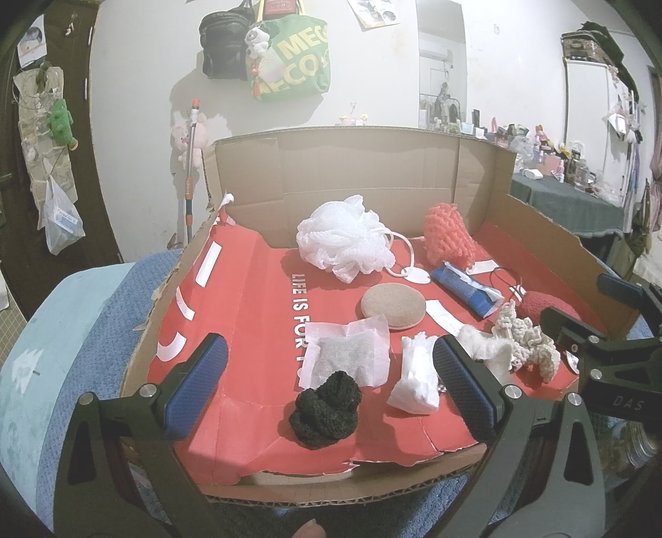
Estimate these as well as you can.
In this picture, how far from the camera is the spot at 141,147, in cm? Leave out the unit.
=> 92
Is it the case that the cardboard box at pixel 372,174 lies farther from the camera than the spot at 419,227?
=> no
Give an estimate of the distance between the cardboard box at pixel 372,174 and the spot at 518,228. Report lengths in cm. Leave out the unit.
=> 20
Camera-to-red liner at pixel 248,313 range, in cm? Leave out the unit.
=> 19
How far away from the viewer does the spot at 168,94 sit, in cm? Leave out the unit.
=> 81
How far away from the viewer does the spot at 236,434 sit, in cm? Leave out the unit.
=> 11
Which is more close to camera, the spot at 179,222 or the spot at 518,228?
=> spot at 518,228
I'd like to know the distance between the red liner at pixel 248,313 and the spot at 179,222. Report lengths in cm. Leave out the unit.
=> 124
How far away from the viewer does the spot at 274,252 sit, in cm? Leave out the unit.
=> 29
